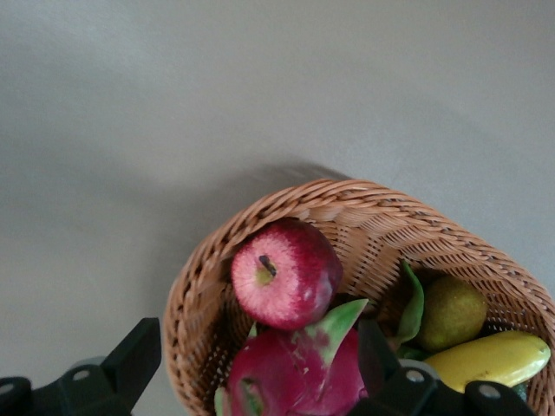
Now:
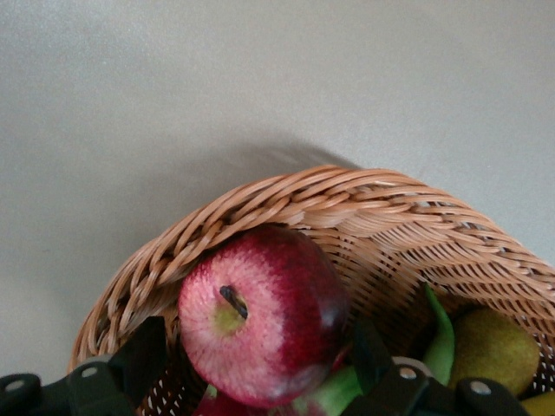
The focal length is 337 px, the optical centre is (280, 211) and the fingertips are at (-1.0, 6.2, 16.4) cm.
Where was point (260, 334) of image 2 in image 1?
[284, 280]
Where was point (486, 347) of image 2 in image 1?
[445, 301]
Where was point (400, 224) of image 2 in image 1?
[375, 215]
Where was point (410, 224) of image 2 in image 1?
[381, 214]
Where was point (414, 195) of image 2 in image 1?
[380, 194]
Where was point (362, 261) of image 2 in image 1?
[354, 244]
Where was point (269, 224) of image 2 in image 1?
[287, 217]
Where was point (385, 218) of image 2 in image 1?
[364, 211]
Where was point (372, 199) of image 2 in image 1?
[352, 199]
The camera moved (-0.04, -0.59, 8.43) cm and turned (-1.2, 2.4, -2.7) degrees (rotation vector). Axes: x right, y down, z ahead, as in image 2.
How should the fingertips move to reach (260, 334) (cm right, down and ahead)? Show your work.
Match in image 1: (284, 280)
Lens distortion: small
Corrected for the turn = (284, 280) rotated by (1.2, -2.4, 2.7) degrees = (267, 272)
Disparity in y = 272 − 334 = -62 px
Pixels from centre = 272 − 211 = 61 px
Depth = (focal length × move down − pixels from centre × move ahead) / disparity = (337 × (-0.59) − 61 × 8.43) / (-62) = (-198.83 − 514.23) / (-62) = -713.06 / (-62) = 11.5 cm
Right of the camera = (x − centre x) × depth / focal length = (260 − 280) × 11.5 / 337 = -0.7 cm
Down from the camera = (y − centre y) × depth / focal length = (334 − 211) × 11.5 / 337 = 4.2 cm
From the fingertips = (right, down, depth) − fingertips = (-0.7, 4.2, 11.5) − (-1.0, 6.2, 16.4) = (0.3, -2.0, -4.9) cm
Between the fingers? no
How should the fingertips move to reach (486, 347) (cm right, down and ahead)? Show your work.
Match in image 1: (445, 301)
Lens distortion: small
Corrected for the turn = (445, 301) rotated by (1.2, -2.4, 2.7) degrees = (423, 299)
Disparity in x = 423 − 486 = -63 px
Pixels from centre = 423 − 280 = 143 px
Depth = (focal length × move right − pixels from centre × move ahead) / disparity = (337 × (-0.04) − 143 × 8.43) / (-63) = (-13.48 − 1205.49) / (-63) = -1218.97 / (-63) = 19.3 cm
Right of the camera ≈ 11.9 cm
Down from the camera ≈ 7.9 cm
From the fingertips = (right, down, depth) − fingertips = (11.9, 7.9, 19.3) − (-1.0, 6.2, 16.4) = (12.9, 1.7, 2.9) cm
Between the fingers? no
